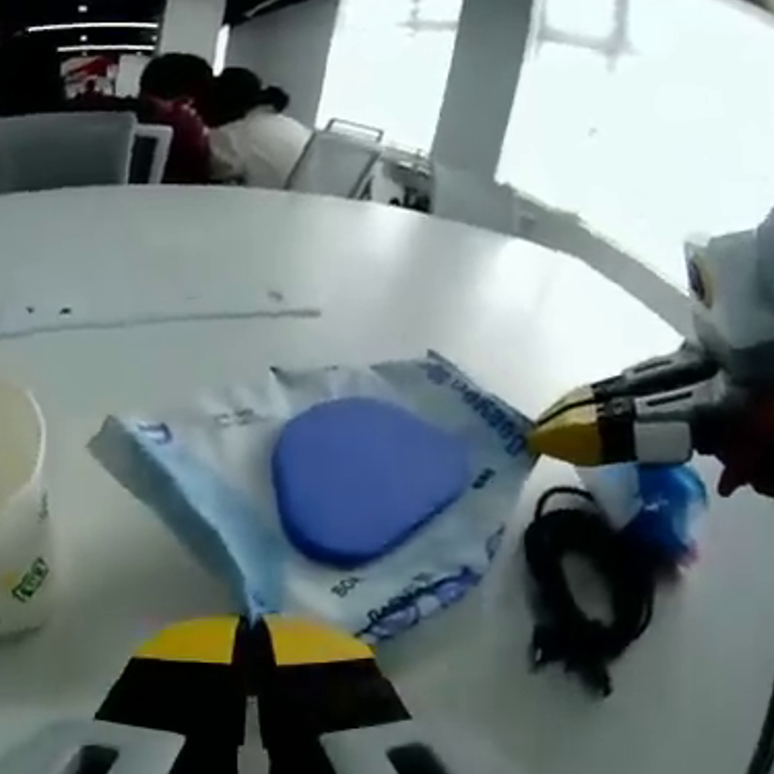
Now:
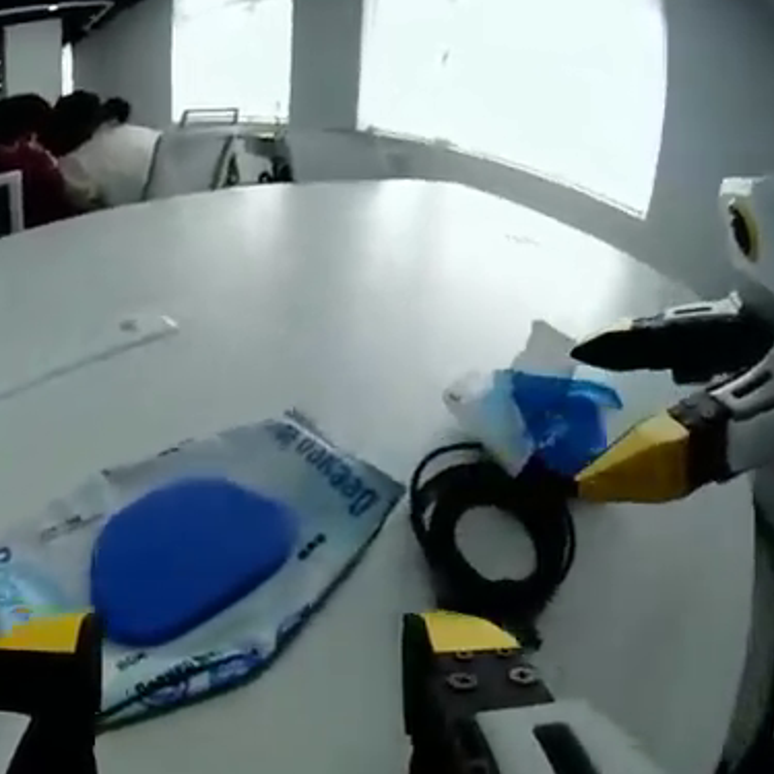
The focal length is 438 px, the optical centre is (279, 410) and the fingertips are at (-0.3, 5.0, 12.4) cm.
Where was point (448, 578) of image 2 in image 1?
[553, 605]
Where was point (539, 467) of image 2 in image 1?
[640, 530]
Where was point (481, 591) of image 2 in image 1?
[576, 626]
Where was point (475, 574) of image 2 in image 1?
[576, 609]
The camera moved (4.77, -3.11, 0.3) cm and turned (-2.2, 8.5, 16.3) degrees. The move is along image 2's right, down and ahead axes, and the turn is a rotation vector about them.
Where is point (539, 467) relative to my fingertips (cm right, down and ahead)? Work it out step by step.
In image 1: (640, 530)
Lens distortion: too large to triangulate
Estimated depth ≈ 24.2 cm
Right of the camera ≈ 16.6 cm
Down from the camera ≈ 3.7 cm
Offset = (right, down, depth) - fingertips = (16.6, 3.7, 24.2) - (-0.3, 5.0, 12.4) = (16.9, -1.3, 11.8) cm
Between the fingers? no
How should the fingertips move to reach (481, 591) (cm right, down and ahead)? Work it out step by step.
In image 1: (576, 626)
Lens distortion: significant, but it mostly cancels in the depth
Corrected for the turn = (576, 626) rotated by (2.2, -8.5, -16.3) degrees = (527, 514)
Parallax in y = 514 - 591 = -77 px
Pixels from centre = 514 - 410 = 104 px
Depth = (focal length · move down - pixels from centre · move ahead) / parallax = (438 · (-3.11) - 104 · 0.3) / (-77) = (-1362.18 - 31.2) / (-77) = -1393.38 / (-77) = 18.1 cm
Right of the camera ≈ 9.7 cm
Down from the camera ≈ 8.7 cm
Offset = (right, down, depth) - fingertips = (9.7, 8.7, 18.1) - (-0.3, 5.0, 12.4) = (10.0, 3.7, 5.7) cm
Between the fingers? no
